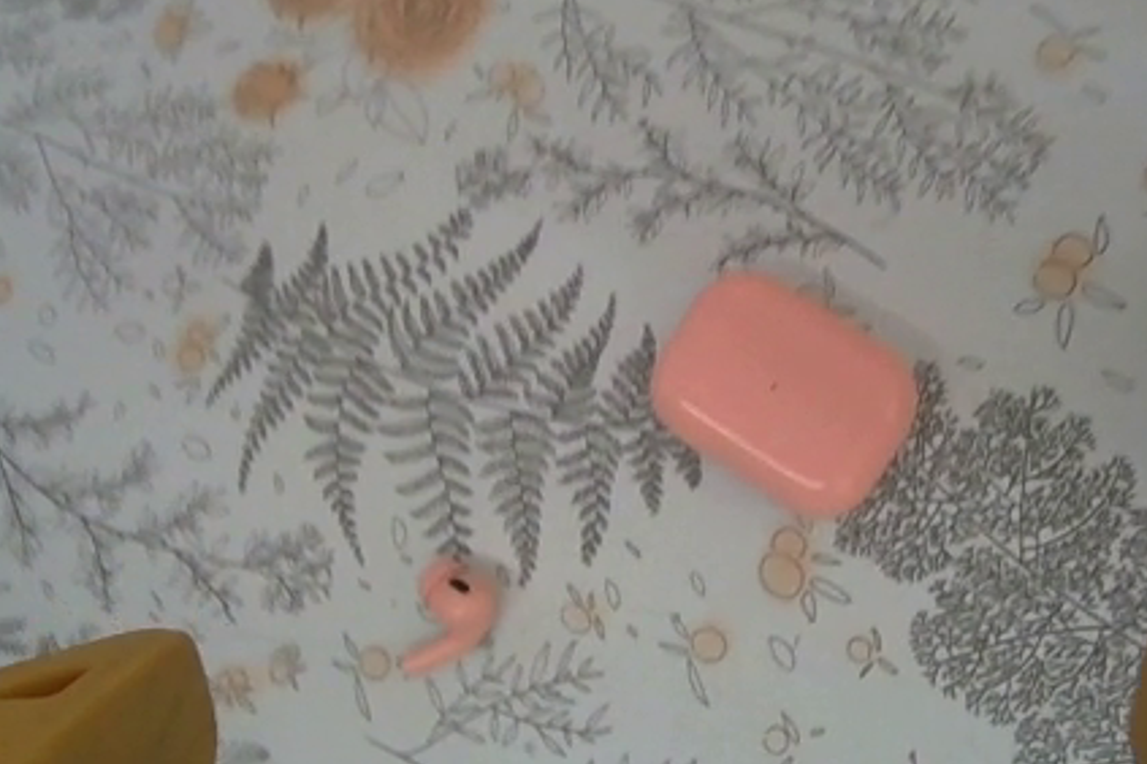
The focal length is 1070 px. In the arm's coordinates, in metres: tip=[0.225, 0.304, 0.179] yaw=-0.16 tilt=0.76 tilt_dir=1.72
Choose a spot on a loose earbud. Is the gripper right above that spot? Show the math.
Loose earbud: at (454, 610)
Where the gripper would land: (871, 614)
Offset right in the picture ≈ -0.098 m
Offset up in the picture ≈ 0.001 m
Picture right, in the arm's axes = (cos(yaw), sin(yaw)) = (cos(-0.16), sin(-0.16)) = (0.987, -0.159)
Picture up, in the arm's axes = (-sin(yaw), cos(yaw)) = (0.159, 0.987)
Move = offset right × picture right + offset up × picture up = -0.098 × (0.987, -0.159) + 0.001 × (0.159, 0.987) = (-0.097, 0.017) m
Target = tip + move = (0.225, 0.304) + (-0.097, 0.017) = (0.128, 0.321) m
Length of the move = √((-0.097)² + 0.017²) = 0.098 m
Lined up (within 0.02 m)? 0.098 ≥ 0.02, so no
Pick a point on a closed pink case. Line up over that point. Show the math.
Closed pink case: at (785, 388)
Where the gripper would land: (871, 614)
Offset right in the picture ≈ -0.014 m
Offset up in the picture ≈ 0.050 m
Picture right, in the arm's axes = (cos(yaw), sin(yaw)) = (cos(-0.16), sin(-0.16)) = (0.987, -0.159)
Picture up, in the arm's axes = (-sin(yaw), cos(yaw)) = (0.159, 0.987)
Move = offset right × picture right + offset up × picture up = -0.014 × (0.987, -0.159) + 0.050 × (0.159, 0.987) = (-0.006, 0.052) m
Target = tip + move = (0.225, 0.304) + (-0.006, 0.052) = (0.219, 0.356) m
Length of the move = √((-0.006)² + 0.052²) = 0.052 m
Lined up already (within 0.02 m)? 0.052 ≥ 0.02, so no
